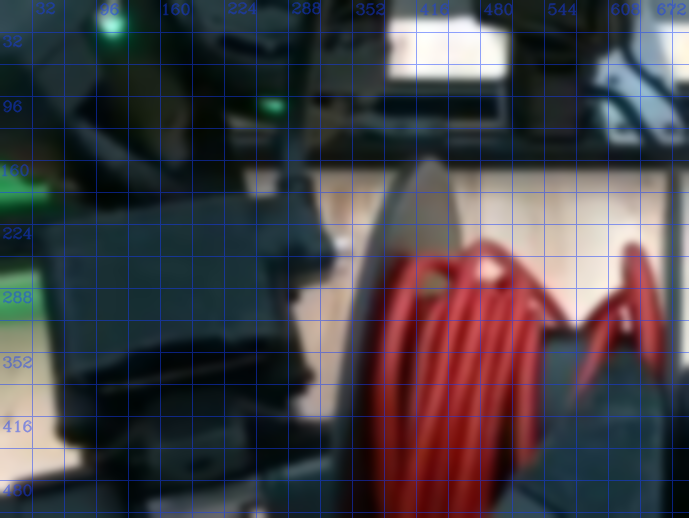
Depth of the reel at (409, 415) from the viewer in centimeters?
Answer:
12.3cm
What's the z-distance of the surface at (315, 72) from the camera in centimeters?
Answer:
31.0cm
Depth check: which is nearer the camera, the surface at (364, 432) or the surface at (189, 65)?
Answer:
the surface at (364, 432)
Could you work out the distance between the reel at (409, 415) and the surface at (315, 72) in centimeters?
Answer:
20.1cm
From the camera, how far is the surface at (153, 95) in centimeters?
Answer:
29.0cm
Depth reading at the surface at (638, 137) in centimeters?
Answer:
61.9cm
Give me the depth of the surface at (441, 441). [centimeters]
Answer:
12.1cm
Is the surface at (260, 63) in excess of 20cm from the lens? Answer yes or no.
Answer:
yes
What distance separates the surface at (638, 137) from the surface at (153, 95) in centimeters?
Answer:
40.2cm
